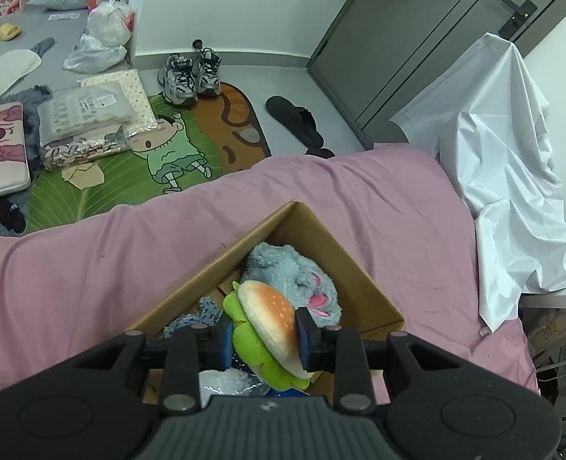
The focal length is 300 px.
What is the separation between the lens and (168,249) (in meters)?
0.281

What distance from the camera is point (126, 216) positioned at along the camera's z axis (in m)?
0.280

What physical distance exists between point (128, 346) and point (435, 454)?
8.7cm

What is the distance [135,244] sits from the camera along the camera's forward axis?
268mm

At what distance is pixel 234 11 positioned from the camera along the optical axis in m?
0.981

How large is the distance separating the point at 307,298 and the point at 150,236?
0.163 m

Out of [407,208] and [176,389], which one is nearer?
[176,389]

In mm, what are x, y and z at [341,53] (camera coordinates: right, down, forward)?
(297, -875, 1291)

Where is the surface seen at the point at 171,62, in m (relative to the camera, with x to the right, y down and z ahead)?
(-0.401, -0.620, 0.932)

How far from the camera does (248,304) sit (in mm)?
132

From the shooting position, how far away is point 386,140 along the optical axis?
1.250 m

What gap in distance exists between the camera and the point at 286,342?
0.124 meters

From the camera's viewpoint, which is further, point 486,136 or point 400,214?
point 486,136

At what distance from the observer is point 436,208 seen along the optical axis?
1.700 ft

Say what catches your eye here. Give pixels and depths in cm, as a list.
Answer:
- cardboard box (336,251): 26.6 cm

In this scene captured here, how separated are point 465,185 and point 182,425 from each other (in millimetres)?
684

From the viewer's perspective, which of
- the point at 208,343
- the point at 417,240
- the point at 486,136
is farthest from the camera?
the point at 486,136

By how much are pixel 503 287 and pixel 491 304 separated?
0.400ft
